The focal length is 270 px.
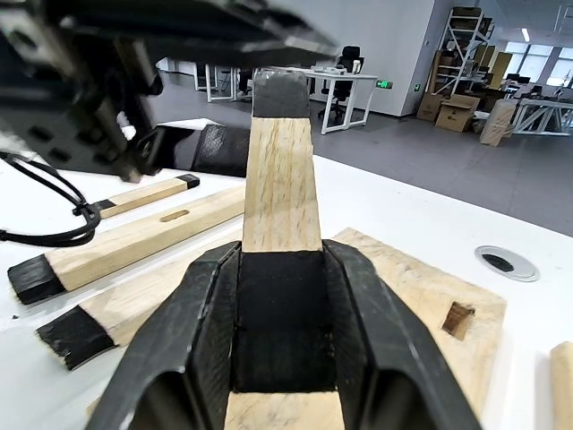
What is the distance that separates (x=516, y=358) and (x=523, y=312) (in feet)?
0.196

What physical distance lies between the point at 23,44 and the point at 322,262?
11.0cm

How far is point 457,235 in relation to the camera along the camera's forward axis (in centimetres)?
33.4

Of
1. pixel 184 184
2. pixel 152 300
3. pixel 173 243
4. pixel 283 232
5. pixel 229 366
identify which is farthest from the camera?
pixel 184 184

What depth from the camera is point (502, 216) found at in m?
0.382

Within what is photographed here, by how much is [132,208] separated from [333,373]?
0.315 m

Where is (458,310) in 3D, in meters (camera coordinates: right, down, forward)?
(0.128, 0.057, 0.199)

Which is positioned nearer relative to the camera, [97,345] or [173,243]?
[97,345]

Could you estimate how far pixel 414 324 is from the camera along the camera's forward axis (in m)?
0.059

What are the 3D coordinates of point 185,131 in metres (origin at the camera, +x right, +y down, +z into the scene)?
(-0.049, -0.050, 0.136)

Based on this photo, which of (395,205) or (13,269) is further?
(395,205)

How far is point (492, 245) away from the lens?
32.0 centimetres

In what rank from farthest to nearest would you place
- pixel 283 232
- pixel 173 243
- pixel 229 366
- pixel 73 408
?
pixel 173 243 → pixel 73 408 → pixel 283 232 → pixel 229 366

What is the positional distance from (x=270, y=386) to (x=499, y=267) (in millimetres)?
309

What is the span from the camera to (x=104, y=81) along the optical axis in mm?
96

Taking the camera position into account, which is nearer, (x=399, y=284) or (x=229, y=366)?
(x=229, y=366)

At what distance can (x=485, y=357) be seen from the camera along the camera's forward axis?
16.6 centimetres

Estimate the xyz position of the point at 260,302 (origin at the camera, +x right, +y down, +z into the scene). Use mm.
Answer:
(-7, 22, 84)

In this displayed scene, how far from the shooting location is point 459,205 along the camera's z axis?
400 millimetres

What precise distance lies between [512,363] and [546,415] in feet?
0.118

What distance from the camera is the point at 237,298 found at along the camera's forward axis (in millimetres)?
86

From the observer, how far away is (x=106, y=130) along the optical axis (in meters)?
0.100

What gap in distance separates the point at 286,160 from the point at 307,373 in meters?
0.082
